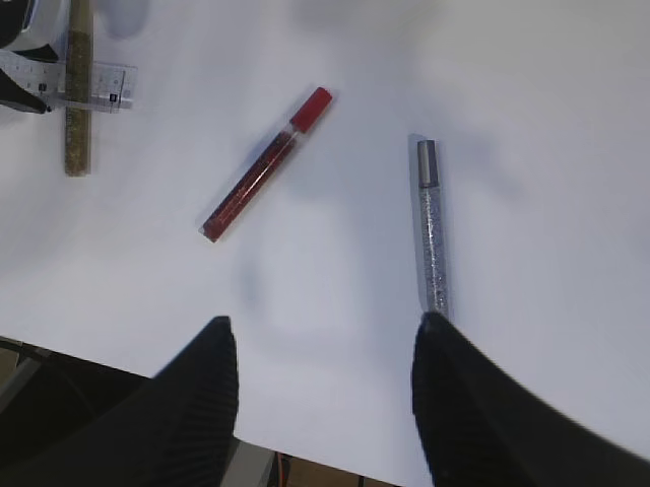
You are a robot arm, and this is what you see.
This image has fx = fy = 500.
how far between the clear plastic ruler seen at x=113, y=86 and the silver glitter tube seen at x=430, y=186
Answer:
23.2 cm.
